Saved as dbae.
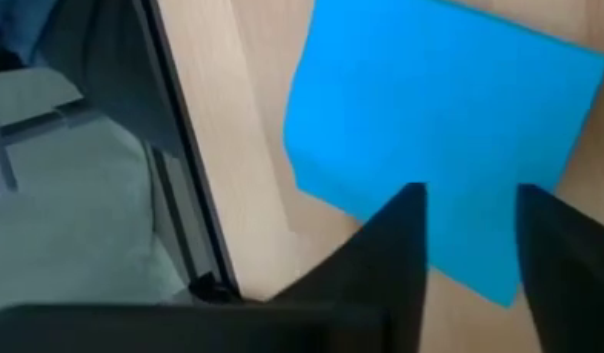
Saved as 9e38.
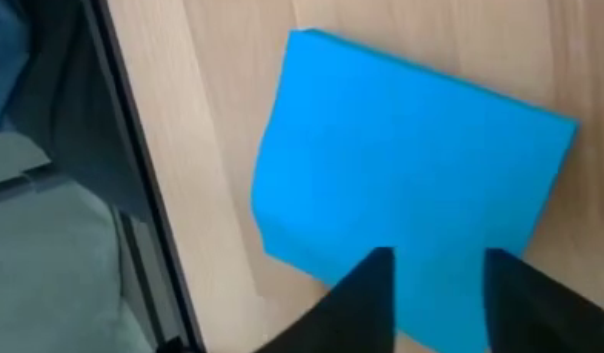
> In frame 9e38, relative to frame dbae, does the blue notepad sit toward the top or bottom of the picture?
bottom
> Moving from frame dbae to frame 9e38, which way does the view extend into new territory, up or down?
up
